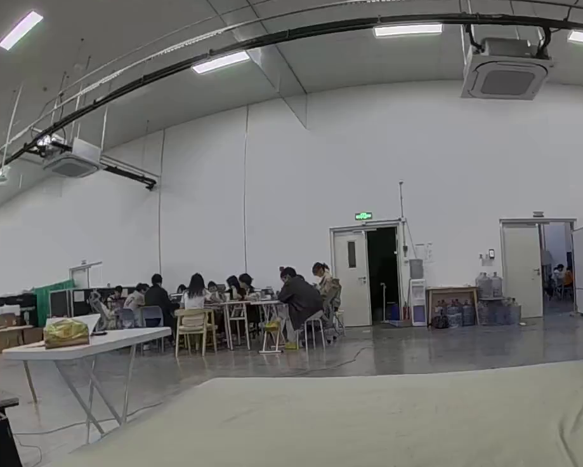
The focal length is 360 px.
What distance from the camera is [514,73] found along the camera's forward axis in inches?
137.91

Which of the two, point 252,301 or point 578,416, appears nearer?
point 578,416

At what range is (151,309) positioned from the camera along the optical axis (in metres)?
5.694

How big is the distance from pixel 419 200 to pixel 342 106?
9.308 feet

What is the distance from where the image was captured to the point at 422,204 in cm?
715.4

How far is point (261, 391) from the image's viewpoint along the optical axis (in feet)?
4.148

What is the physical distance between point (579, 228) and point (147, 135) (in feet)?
36.334

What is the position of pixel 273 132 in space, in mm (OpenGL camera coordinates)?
(-514, 2365, -8489)

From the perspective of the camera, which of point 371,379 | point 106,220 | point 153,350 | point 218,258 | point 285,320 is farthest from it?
point 106,220

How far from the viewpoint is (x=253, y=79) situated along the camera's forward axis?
7.670 meters

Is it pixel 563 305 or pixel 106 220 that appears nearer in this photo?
pixel 563 305

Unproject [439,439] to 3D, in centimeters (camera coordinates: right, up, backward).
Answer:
(30.4, -44.8, -64.5)

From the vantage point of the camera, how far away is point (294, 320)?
5025 mm

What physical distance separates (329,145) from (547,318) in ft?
19.671

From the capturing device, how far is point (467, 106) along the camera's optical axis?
7.111 meters

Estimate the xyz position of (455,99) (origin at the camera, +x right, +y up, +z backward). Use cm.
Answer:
(340.1, 314.7, -721.3)

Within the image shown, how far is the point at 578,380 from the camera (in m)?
0.808

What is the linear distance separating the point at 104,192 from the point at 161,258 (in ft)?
10.068

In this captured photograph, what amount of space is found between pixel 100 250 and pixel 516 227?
35.037 ft

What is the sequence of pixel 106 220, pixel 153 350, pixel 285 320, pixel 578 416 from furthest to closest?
pixel 106 220, pixel 153 350, pixel 285 320, pixel 578 416

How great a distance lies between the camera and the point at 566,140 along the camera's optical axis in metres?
6.263

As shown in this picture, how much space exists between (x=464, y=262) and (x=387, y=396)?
650.4 cm
